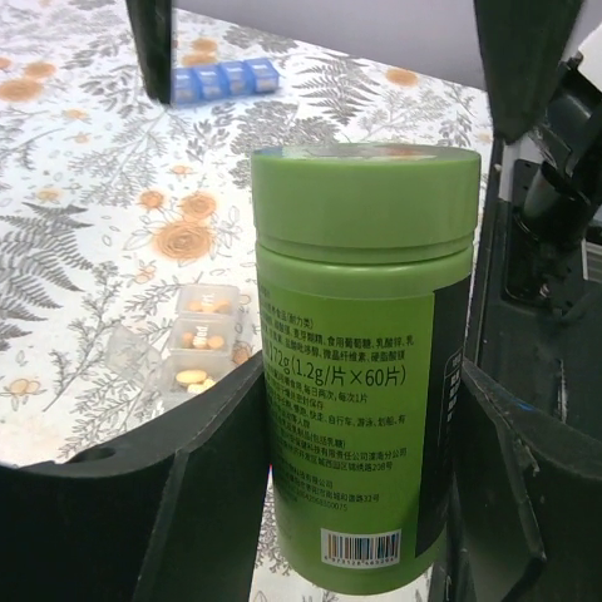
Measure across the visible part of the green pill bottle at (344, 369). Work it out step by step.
Real span ≈ 4.3 cm
Edge pixels: (266, 369), (459, 369)
Apparent span = 459 - 266 = 193 px
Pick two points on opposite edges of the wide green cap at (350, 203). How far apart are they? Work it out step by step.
Real span ≈ 4.4 cm
Edge pixels: (253, 203), (477, 203)
Apparent span = 477 - 253 = 224 px
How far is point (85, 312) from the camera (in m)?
0.337
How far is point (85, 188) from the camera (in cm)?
40.9
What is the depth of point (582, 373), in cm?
37.1
